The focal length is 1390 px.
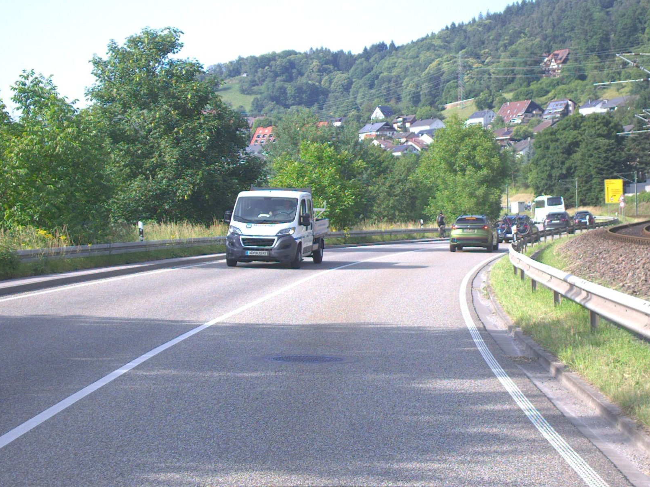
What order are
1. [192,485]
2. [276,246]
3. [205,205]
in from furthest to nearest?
1. [205,205]
2. [276,246]
3. [192,485]

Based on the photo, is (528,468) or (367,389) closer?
(528,468)

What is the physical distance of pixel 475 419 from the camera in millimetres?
10798

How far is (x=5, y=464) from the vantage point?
839 centimetres

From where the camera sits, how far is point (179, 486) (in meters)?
7.83

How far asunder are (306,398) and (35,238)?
24.8 metres

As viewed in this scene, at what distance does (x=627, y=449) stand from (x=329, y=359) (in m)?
5.66

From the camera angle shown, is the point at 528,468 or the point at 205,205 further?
the point at 205,205

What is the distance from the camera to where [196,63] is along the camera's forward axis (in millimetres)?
56166

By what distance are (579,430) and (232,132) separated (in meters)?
47.3

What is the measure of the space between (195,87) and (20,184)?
19.1 meters

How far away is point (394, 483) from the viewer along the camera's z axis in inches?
316

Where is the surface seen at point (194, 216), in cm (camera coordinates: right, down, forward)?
(-520, -109, 5561)

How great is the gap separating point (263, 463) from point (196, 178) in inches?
1794

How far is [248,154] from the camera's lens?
58.8m

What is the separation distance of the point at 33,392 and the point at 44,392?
0.34 ft

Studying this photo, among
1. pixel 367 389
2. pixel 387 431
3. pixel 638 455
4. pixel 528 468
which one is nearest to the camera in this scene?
pixel 528 468

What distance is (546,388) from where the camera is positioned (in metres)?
12.9

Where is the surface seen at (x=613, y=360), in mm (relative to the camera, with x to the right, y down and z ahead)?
(2827, 1138, 13625)

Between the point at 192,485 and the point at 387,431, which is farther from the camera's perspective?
the point at 387,431

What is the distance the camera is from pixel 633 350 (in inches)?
552

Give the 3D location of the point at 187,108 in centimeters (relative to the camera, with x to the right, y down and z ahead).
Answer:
(-538, -528, 5459)

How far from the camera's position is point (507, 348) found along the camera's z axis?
1666 centimetres
